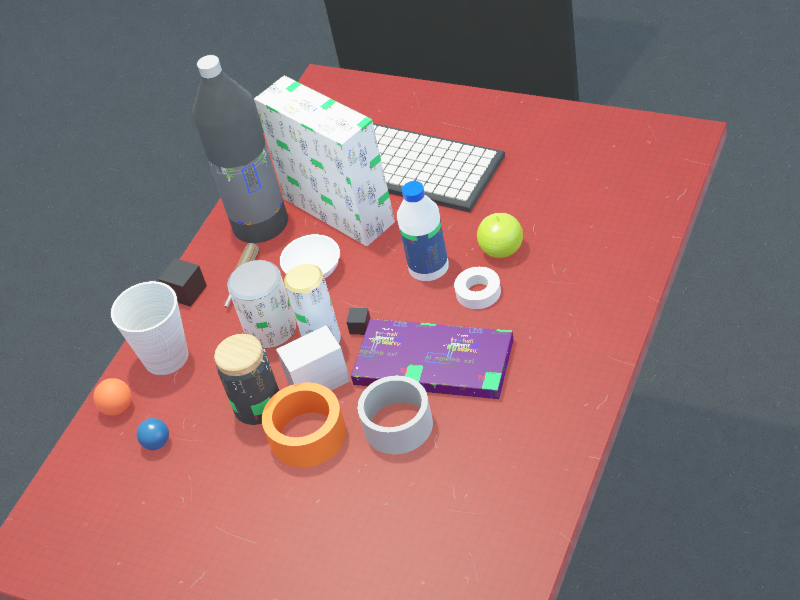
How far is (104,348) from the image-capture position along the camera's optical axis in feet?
10.46

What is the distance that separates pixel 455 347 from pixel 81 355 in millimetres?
1573

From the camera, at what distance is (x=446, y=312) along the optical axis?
191.3 cm

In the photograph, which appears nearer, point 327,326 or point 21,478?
point 327,326

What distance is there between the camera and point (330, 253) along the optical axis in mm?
2011

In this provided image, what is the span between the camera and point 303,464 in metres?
1.77

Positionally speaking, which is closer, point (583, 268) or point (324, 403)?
point (324, 403)

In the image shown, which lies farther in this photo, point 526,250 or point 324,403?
point 526,250

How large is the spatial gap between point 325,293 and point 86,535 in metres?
0.44

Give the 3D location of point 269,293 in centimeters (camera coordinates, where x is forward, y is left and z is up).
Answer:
(184.3, 17.6, 0.9)

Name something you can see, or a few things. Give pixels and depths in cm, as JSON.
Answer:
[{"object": "block", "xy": [314, 360], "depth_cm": 179.6}]

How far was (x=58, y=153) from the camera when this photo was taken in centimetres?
370.1

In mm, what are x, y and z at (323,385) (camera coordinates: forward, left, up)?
(1836, 103, -115)

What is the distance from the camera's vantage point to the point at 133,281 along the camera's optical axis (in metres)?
3.32

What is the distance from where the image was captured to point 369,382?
1.84 metres

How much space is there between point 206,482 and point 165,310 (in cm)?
27.2

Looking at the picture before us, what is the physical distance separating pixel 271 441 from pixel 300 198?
46.4 centimetres

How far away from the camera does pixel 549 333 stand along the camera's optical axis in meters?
1.86
